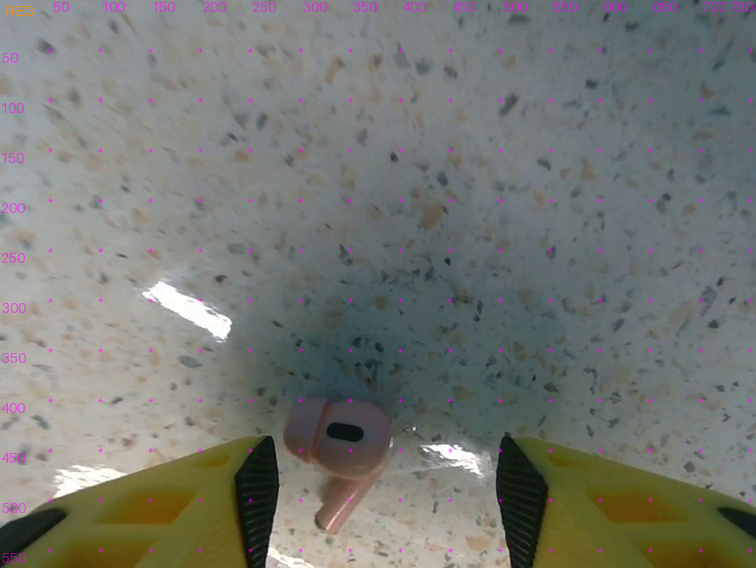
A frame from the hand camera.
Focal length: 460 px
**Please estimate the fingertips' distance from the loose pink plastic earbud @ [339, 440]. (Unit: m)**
0.012 m

